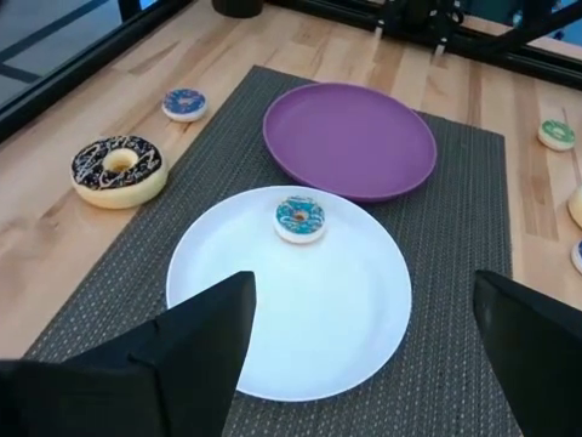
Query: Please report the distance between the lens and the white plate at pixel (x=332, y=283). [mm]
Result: Depth: 343 millimetres.
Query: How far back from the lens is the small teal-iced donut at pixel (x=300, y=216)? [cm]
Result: It's about 36.3 centimetres away.
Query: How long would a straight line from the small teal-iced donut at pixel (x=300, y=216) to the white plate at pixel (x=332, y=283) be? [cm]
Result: Just about 6.9 centimetres.
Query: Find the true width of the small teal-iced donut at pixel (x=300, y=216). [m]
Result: I'd estimate 0.046 metres.
